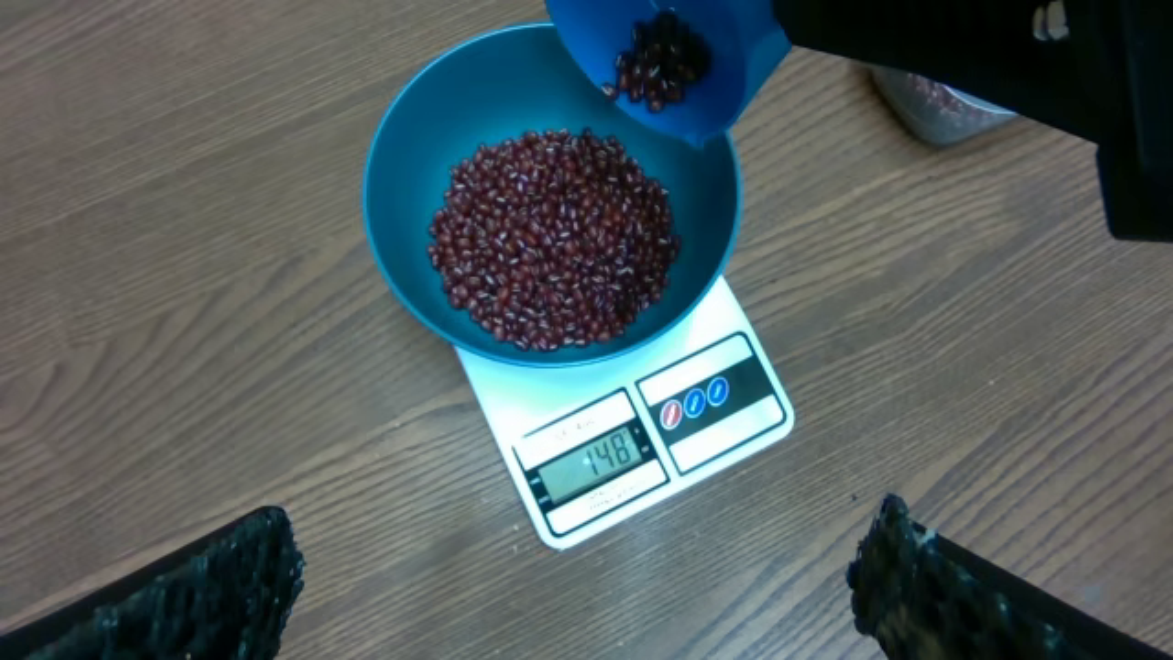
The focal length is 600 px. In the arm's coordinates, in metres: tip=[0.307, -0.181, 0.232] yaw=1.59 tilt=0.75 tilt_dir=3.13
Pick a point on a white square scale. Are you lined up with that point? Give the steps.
White square scale: at (735, 396)
Where the gripper would land, going straight down: (575, 519)
Offset right in the image ≈ 0.087 m
Offset up in the image ≈ 0.065 m
Image right, in the arm's axes = (cos(yaw), sin(yaw)) = (cos(1.59), sin(1.59)) = (-0.019, 1.000)
Image up, in the arm's axes = (-sin(yaw), cos(yaw)) = (-1.000, -0.019)
Move = offset right × image right + offset up × image up = 0.087 × (-0.019, 1.000) + 0.065 × (-1.000, -0.019) = (-0.067, 0.086) m
New position = tip + move = (0.307, -0.181) + (-0.067, 0.086) = (0.240, -0.095) m
Length of the move = √((-0.067)² + 0.086²) = 0.109 m
Lined up (within 0.02 m)? 0.109 ≥ 0.02, so no
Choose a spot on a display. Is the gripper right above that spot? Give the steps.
Display: at (591, 457)
Where the gripper would land, going straight down: (575, 519)
Offset right in the image ≈ 0.009 m
Offset up in the image ≈ 0.032 m
Image right, in the arm's axes = (cos(yaw), sin(yaw)) = (cos(1.59), sin(1.59)) = (-0.019, 1.000)
Image up, in the arm's axes = (-sin(yaw), cos(yaw)) = (-1.000, -0.019)
Move = offset right × image right + offset up × image up = 0.009 × (-0.019, 1.000) + 0.032 × (-1.000, -0.019) = (-0.032, 0.008) m
New position = tip + move = (0.307, -0.181) + (-0.032, 0.008) = (0.275, -0.173) m
Length of the move = √((-0.032)² + 0.008²) = 0.033 m
Lined up (within 0.02 m)? 0.033 ≥ 0.02, so no
